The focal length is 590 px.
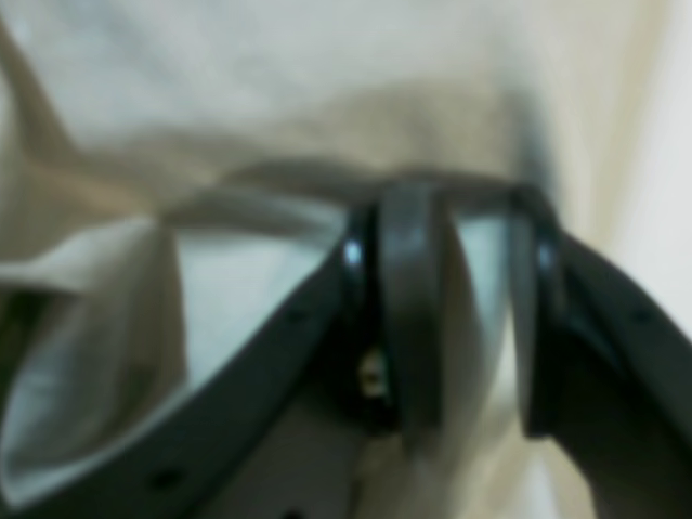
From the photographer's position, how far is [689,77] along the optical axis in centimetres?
11.9

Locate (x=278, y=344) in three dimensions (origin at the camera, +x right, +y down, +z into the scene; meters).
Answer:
(-0.008, 0.011, 0.082)

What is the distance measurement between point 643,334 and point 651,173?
6.5cm

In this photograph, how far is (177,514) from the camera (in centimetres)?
5.6

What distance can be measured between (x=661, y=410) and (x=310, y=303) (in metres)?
0.051

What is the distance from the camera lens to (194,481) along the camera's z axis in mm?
60

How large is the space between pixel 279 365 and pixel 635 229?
87mm

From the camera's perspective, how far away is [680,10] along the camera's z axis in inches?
4.69

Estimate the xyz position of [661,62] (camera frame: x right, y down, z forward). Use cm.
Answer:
(6.9, -4.4, 12.0)

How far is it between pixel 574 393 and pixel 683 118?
0.075 meters

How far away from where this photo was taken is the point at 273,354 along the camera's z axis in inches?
3.15

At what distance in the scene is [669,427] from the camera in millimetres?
57

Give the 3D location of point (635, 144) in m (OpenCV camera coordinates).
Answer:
(0.064, -0.026, 0.122)

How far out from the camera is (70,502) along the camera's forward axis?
0.194 ft

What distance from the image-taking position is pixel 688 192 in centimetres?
12.0

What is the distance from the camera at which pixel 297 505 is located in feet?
0.251
